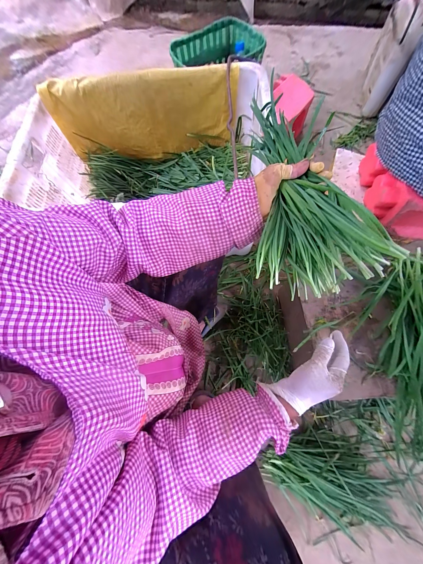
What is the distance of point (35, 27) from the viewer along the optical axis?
51.15 inches

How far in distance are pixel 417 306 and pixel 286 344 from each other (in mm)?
330

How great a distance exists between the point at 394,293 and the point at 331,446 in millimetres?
449

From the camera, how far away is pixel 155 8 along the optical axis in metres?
1.410

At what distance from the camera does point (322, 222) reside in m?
0.277

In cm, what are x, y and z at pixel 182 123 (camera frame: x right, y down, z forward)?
(-9.7, -53.9, 70.1)

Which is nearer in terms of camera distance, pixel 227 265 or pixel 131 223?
pixel 131 223

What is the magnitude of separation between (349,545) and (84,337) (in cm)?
81.3

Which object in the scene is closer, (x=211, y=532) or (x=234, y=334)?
(x=211, y=532)

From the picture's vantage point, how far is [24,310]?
0.600 feet

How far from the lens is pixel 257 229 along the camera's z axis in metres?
0.328

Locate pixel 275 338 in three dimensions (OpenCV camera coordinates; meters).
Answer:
(0.204, 0.181, 0.662)

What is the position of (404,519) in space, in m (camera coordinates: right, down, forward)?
(0.487, 0.597, 0.520)

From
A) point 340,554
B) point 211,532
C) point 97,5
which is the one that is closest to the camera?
point 211,532

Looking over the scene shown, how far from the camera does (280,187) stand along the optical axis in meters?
0.322

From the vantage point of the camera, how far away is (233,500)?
0.298 m

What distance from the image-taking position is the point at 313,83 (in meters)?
1.092

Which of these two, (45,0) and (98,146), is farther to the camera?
(45,0)

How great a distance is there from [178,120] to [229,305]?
645 mm

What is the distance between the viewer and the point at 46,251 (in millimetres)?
214

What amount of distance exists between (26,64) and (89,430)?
203.1 cm

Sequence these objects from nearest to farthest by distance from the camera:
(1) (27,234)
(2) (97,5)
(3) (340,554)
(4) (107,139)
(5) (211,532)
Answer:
(1) (27,234), (5) (211,532), (3) (340,554), (4) (107,139), (2) (97,5)

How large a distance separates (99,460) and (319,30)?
212.4 cm
